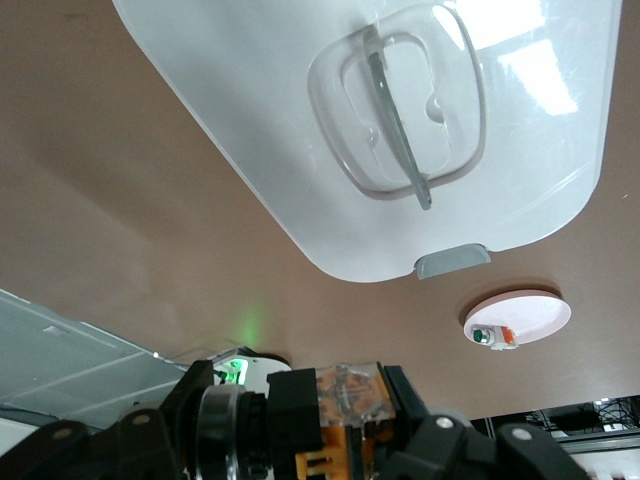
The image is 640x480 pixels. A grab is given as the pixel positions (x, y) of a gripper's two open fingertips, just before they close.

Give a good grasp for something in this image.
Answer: [[378, 143], [424, 126]]

